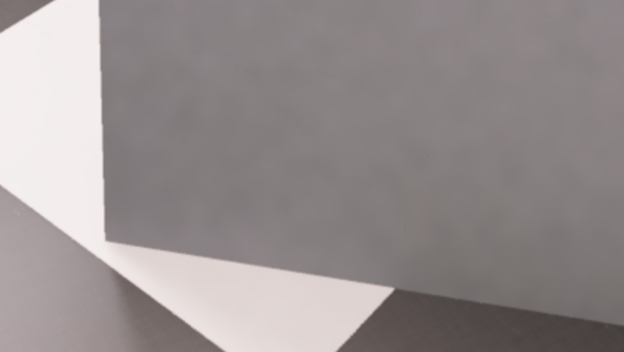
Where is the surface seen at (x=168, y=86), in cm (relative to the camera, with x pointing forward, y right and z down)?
(48.1, -5.8, -3.6)

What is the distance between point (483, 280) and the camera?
55.0 cm

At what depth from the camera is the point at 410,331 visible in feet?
1.80

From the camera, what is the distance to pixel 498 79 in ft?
1.49

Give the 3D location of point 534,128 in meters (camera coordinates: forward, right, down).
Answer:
(0.472, 0.091, -0.019)

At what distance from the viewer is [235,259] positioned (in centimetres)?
56.1

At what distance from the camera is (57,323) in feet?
1.74

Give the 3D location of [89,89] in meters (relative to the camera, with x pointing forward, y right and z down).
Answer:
(0.626, -0.117, -0.045)

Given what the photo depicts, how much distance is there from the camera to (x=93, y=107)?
61.8 centimetres

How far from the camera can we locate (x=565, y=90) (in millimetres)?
454

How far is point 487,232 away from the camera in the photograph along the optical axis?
524 millimetres

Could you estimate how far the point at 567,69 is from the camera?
446mm
